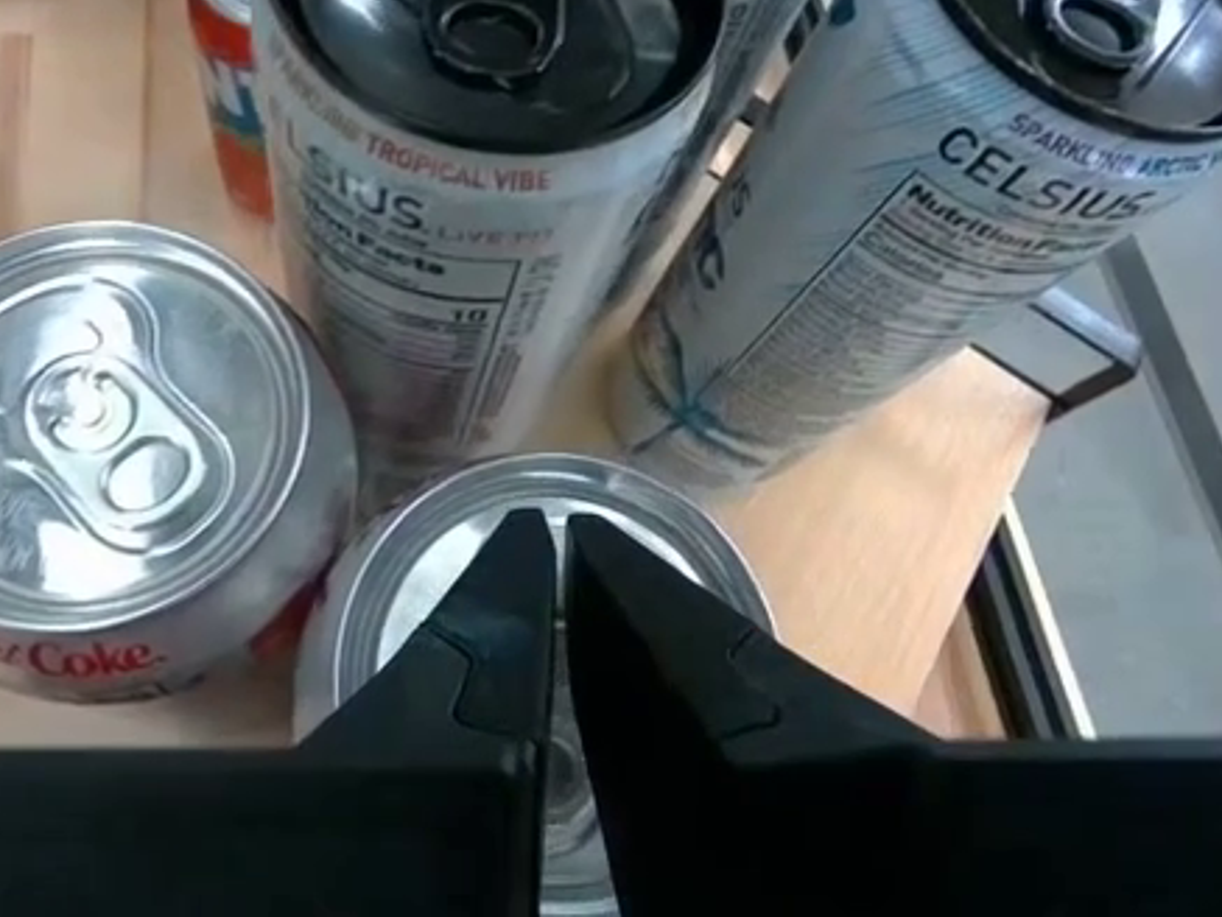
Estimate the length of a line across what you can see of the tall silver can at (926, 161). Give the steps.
True size ~ 5.2 cm
Edges: (831, 20), (1022, 303)
Size in pixels = sqrt((1022 - 831)**2 + (303 - 20)**2) = 341 px
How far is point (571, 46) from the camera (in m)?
0.101
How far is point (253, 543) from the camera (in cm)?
10.7
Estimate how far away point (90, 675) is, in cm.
11.1
